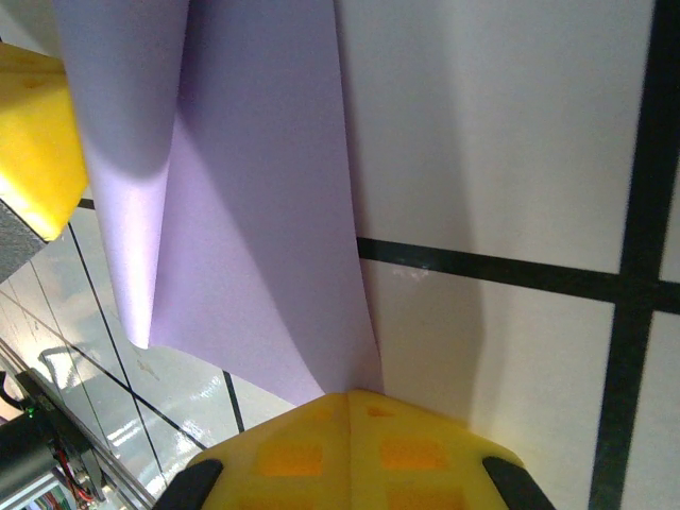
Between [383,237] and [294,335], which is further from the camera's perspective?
[294,335]

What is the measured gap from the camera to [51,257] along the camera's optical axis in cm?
21.7

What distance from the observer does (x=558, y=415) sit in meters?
0.062

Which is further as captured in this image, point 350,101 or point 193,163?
point 193,163

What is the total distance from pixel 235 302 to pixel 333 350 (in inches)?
1.26

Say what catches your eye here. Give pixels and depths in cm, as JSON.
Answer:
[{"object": "sheet", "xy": [255, 266], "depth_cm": 9.6}]

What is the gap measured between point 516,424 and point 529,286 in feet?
0.082

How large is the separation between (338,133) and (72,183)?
0.075m

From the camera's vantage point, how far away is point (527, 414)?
6.5 centimetres

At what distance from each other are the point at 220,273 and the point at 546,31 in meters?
0.086

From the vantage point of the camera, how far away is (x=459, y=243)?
0.204ft

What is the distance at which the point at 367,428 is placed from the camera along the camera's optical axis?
2.84 inches

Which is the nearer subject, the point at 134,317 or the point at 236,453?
the point at 236,453

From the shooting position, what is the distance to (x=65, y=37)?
0.065 metres

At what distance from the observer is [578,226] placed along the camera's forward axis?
0.051 meters

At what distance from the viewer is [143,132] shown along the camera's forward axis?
0.076 meters

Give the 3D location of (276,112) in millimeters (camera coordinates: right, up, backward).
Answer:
(-11, 26, -74)

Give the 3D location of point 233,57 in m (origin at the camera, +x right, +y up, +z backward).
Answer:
(-0.019, 0.036, -0.075)
